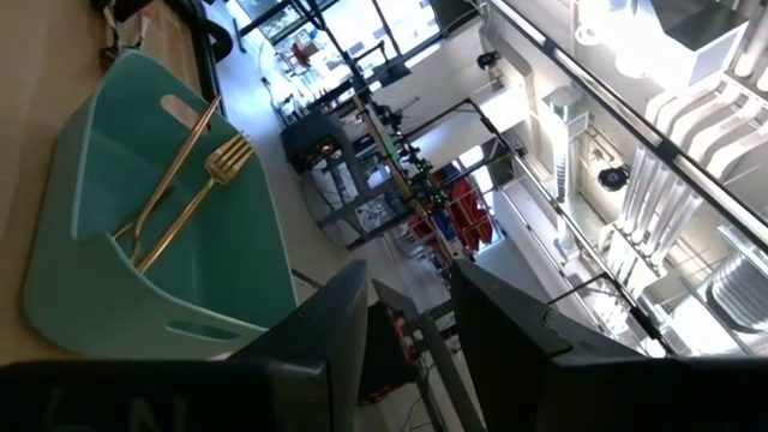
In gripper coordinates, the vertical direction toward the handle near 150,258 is down.
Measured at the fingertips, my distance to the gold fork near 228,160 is 28.4 centimetres.
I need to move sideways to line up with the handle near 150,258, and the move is 16.1 centimetres left.
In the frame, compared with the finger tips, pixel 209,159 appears higher.
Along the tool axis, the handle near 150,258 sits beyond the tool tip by 13.1 centimetres.
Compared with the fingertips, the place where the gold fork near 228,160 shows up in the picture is higher.
